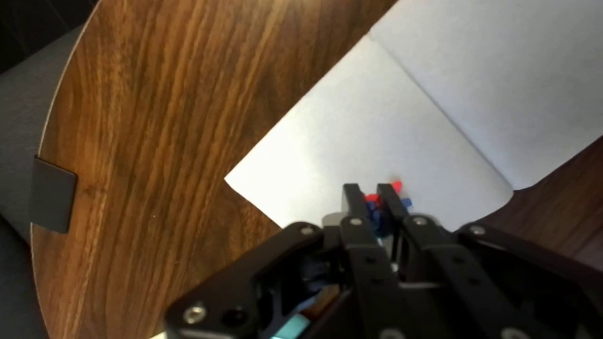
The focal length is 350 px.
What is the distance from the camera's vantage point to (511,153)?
18.5 centimetres

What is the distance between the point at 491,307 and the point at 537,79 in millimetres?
140

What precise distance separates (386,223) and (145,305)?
0.20 meters

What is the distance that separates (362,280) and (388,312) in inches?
0.55

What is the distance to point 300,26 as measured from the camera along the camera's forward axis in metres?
0.17

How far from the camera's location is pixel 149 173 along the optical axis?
0.21 meters

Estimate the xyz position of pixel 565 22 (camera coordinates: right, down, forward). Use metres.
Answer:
(0.120, -0.068, 0.159)

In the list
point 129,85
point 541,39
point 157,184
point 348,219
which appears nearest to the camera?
point 348,219

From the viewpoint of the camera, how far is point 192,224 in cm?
22.2

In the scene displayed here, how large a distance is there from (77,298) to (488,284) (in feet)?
0.93

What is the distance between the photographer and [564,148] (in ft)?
0.60

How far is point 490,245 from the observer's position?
0.11 meters

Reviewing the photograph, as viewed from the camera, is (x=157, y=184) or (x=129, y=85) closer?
(x=129, y=85)

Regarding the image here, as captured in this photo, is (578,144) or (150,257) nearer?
(578,144)

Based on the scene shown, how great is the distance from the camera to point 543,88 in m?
0.17

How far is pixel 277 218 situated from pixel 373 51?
0.364ft

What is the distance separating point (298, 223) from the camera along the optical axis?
0.402 feet

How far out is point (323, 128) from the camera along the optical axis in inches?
7.41

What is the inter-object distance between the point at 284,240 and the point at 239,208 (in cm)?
10.6

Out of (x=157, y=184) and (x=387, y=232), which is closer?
(x=387, y=232)

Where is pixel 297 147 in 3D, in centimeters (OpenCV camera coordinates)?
(-0.4, -1.3, 19.4)

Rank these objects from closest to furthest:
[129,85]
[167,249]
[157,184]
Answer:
[129,85], [157,184], [167,249]

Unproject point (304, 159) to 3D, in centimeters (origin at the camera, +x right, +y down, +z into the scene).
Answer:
(0.0, -0.6, 19.7)
